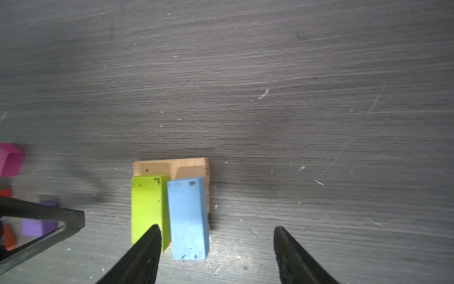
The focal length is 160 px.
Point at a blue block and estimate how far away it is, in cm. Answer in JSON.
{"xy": [187, 216], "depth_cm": 13.3}
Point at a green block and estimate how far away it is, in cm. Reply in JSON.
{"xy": [147, 204], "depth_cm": 14.1}
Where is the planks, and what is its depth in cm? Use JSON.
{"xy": [172, 166], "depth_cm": 15.1}
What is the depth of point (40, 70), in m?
0.206
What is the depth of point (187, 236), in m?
0.132
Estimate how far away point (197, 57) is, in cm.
16.6
